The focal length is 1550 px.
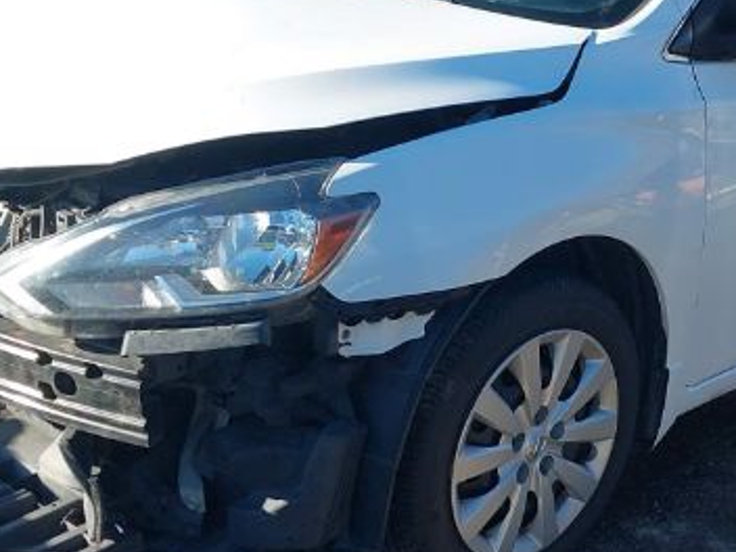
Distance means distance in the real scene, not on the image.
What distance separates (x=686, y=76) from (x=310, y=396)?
1.26 m

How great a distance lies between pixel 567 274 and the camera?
356 cm

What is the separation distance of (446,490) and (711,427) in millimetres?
1612

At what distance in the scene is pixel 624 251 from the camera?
12.0ft

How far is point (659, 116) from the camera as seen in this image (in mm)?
3641

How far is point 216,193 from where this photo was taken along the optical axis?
3111mm

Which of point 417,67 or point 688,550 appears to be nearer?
point 417,67

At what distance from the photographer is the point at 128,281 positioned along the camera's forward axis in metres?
3.09

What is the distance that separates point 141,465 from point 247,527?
26 centimetres

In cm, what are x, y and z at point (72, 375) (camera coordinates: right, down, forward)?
(-57, 19, 308)

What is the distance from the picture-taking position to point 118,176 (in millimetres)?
3275

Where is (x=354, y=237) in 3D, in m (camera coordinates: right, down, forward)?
(-0.03, -0.08, 3.08)

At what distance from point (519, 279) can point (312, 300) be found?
1.98ft

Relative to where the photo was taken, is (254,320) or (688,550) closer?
(254,320)

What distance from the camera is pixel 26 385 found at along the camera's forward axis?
3.18m

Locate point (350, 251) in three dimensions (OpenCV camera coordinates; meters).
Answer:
(-0.03, -0.05, 3.07)

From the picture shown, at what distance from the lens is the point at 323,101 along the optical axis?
10.5 ft

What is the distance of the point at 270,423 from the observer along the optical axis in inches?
126

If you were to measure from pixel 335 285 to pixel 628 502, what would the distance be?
5.01 ft

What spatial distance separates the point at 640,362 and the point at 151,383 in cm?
138
